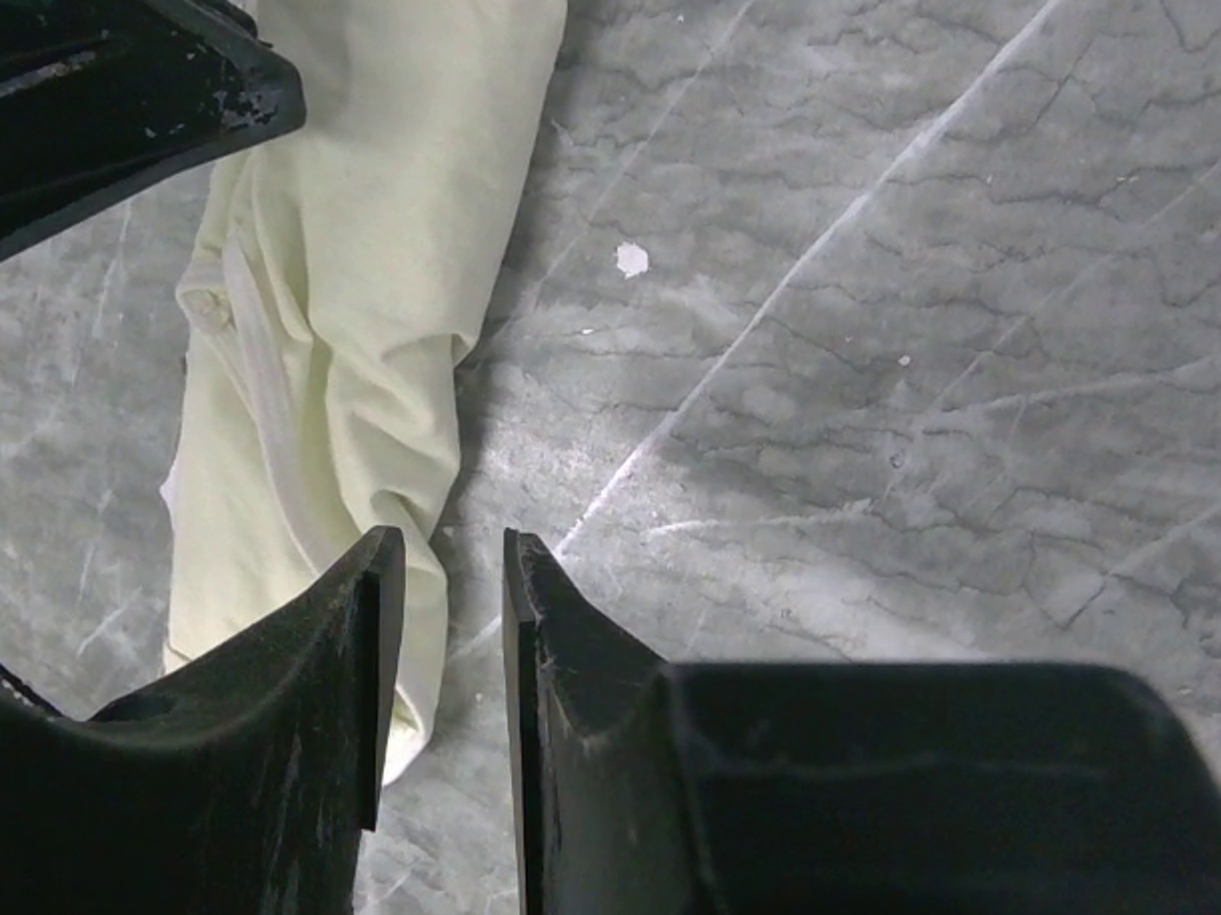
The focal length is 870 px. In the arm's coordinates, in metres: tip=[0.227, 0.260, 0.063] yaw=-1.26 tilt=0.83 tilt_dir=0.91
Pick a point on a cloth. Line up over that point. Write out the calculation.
Cloth: pixel (356, 228)
Going straight down, the gripper lands at: (586, 481)
Offset right in the image ≈ -0.042 m
Offset up in the image ≈ 0.055 m
Image right, in the arm's axes = (cos(yaw), sin(yaw)) = (cos(-1.26), sin(-1.26)) = (0.306, -0.952)
Image up, in the arm's axes = (-sin(yaw), cos(yaw)) = (0.952, 0.306)
Move = offset right × image right + offset up × image up = -0.042 × (0.306, -0.952) + 0.055 × (0.952, 0.306) = (0.040, 0.057) m
Goal = tip + move = (0.227, 0.260) + (0.040, 0.057) = (0.267, 0.317) m
Length of the move = √(0.040² + 0.057²) = 0.070 m
Lined up already (within 0.02 m)? 0.070 ≥ 0.02, so no
